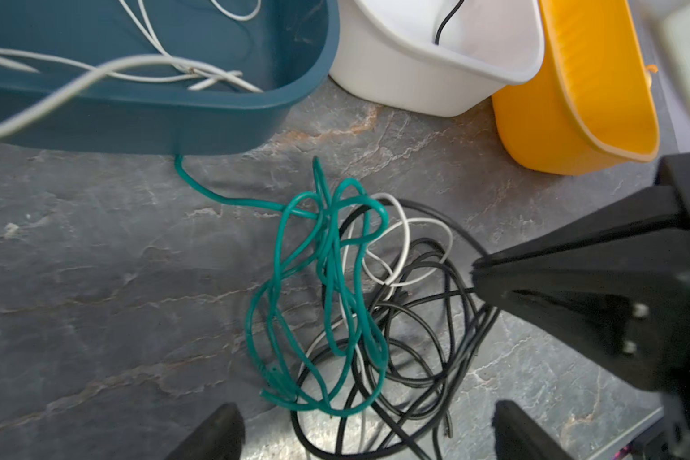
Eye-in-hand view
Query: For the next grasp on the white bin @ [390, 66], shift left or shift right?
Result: Should be right.
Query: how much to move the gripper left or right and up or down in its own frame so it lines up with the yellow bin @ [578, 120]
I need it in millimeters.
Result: The gripper should go 156 mm to the right and 68 mm up.
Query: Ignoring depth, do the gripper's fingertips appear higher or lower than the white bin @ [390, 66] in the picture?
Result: The gripper's fingertips are lower in the picture.
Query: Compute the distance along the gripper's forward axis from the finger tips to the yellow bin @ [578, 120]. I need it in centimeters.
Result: It's 16.7 cm.
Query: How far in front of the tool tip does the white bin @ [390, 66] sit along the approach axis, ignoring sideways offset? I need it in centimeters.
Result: Around 13.3 cm forward.
